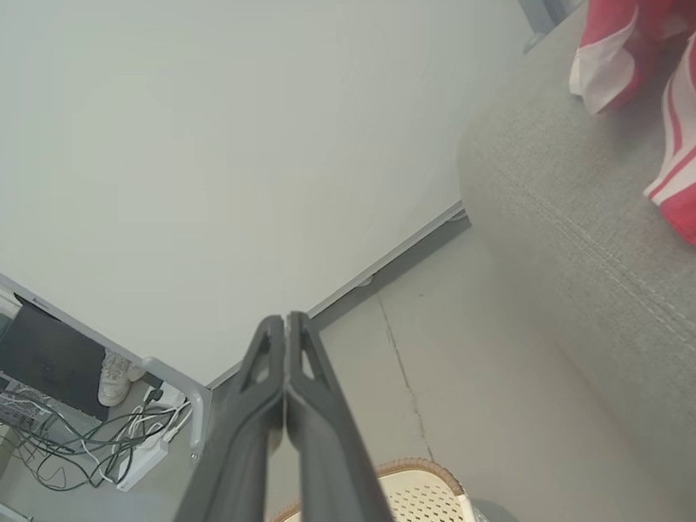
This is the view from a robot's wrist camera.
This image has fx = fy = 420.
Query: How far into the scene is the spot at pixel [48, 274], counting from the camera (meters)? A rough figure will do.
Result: approx. 0.73 meters
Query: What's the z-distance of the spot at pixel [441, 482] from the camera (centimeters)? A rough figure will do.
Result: approx. 43 centimeters
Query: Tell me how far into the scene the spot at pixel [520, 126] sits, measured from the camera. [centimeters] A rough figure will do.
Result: approx. 38 centimeters
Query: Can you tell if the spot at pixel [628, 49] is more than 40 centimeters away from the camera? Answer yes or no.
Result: no
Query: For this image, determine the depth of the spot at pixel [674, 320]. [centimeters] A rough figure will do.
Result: approx. 22 centimeters
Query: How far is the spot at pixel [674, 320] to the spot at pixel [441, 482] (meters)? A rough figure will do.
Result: approx. 0.30 meters
